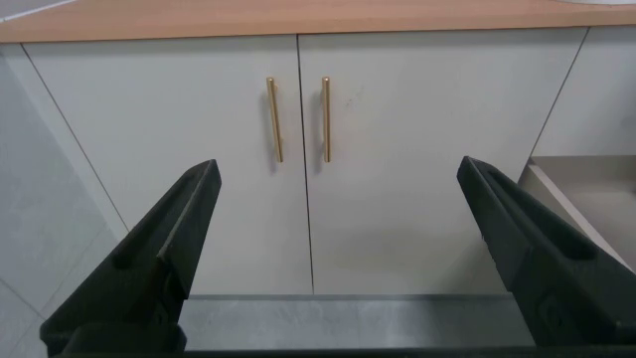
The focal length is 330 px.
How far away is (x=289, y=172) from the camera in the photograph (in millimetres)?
601

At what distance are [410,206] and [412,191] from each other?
0.133 feet

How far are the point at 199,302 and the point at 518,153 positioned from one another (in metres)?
0.90

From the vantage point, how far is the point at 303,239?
2.362ft

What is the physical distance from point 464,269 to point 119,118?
812 mm

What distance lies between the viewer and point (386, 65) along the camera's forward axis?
1.547ft

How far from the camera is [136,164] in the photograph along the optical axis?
587 millimetres

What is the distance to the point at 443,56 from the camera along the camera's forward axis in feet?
1.52

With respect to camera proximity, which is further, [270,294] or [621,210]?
[270,294]

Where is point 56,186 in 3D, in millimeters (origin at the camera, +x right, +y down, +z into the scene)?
(-447, 5, 558)

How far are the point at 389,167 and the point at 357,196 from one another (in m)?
0.09

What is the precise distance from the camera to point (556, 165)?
23.48 inches

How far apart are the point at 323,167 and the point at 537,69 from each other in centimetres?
36.7

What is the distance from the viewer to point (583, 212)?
673 mm

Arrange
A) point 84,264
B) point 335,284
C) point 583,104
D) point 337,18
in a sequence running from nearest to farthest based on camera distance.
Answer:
point 337,18, point 583,104, point 84,264, point 335,284

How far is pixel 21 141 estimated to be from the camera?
496 millimetres

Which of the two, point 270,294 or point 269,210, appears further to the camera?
point 270,294

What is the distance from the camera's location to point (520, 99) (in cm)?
51.0

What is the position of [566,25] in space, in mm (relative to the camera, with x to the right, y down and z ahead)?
(342, -214, 431)

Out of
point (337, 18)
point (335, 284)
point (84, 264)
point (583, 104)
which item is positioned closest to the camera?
point (337, 18)

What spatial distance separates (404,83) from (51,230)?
0.63 m

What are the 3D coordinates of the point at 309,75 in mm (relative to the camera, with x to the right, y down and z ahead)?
(-7, -160, 481)

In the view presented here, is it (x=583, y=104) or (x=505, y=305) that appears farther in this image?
(x=505, y=305)
